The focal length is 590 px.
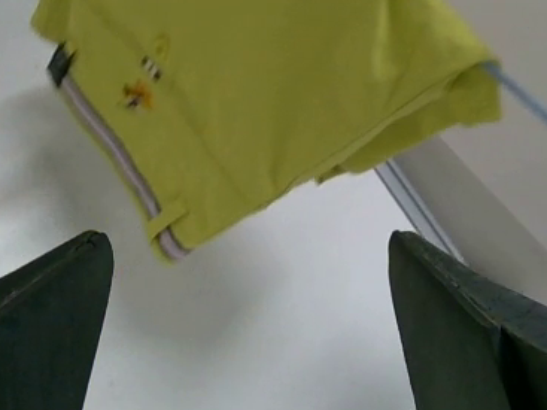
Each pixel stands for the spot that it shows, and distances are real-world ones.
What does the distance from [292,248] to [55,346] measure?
576 millimetres

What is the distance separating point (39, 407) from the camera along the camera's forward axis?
0.105 meters

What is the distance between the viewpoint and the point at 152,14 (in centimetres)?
40.3

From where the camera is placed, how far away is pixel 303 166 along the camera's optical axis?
373 millimetres

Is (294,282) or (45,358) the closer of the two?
(45,358)

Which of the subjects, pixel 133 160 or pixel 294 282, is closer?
pixel 133 160

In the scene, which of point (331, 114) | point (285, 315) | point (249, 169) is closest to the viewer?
point (331, 114)

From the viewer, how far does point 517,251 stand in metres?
0.804

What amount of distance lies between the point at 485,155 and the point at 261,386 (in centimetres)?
42.0

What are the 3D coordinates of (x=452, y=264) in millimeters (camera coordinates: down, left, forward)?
(12, -35, 116)

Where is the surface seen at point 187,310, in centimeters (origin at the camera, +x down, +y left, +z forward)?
(10.6, 8.7, 59.3)

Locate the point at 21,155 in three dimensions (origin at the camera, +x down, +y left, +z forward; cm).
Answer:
(-4.9, 24.7, 56.8)

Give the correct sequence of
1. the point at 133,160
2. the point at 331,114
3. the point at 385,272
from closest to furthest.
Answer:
the point at 331,114 → the point at 133,160 → the point at 385,272

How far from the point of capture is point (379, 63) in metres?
0.321

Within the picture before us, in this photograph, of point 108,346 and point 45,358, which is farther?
point 108,346

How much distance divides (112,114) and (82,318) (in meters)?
0.357

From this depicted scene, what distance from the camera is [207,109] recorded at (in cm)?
40.3

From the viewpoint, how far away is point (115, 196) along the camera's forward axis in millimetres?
601

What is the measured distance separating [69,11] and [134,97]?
0.311ft

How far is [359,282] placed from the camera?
2.349 feet

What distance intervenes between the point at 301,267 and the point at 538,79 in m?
0.359

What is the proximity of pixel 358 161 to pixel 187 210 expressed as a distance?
14.0 centimetres

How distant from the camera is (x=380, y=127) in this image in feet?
1.096
